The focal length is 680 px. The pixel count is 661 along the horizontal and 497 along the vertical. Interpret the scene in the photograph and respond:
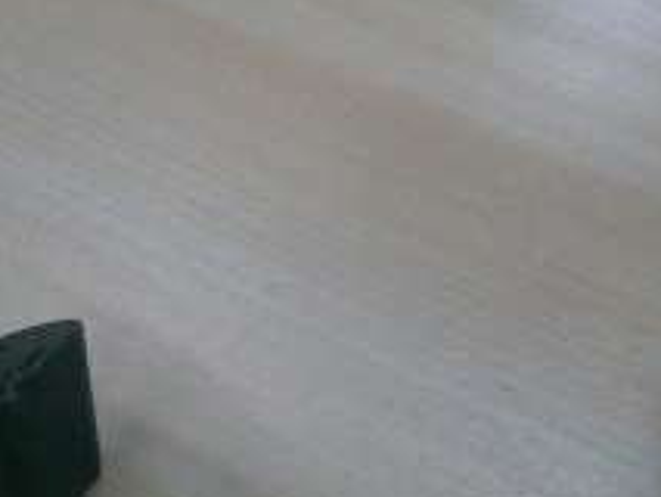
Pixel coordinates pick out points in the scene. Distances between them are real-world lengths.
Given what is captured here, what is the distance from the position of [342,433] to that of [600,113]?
79 mm

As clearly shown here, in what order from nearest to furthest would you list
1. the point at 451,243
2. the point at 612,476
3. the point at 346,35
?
the point at 612,476, the point at 451,243, the point at 346,35

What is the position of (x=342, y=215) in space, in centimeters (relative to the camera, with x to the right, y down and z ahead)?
(0.2, -0.6, 12.1)

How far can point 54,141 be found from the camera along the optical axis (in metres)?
0.132

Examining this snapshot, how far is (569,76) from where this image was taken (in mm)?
135

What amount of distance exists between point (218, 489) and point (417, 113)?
0.255 feet

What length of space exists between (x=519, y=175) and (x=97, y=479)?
88 millimetres

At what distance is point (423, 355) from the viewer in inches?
4.24

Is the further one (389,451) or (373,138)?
(373,138)

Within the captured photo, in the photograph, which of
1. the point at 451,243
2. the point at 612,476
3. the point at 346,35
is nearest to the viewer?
the point at 612,476

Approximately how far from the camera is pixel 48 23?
0.484 ft

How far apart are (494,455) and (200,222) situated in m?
0.064

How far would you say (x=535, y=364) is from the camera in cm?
10.6

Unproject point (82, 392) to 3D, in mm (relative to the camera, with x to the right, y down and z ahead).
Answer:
(-30, 18, 82)

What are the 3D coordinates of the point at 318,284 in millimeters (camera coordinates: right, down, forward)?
(-2, 6, 115)

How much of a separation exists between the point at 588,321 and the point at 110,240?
83 millimetres

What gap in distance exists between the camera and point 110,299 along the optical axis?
115mm

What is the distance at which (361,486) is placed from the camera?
0.322ft

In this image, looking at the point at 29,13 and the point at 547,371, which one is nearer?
the point at 547,371

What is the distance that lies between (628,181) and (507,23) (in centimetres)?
4.4

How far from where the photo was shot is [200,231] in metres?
0.121

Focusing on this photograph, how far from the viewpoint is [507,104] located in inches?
5.21

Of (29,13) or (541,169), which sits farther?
(29,13)
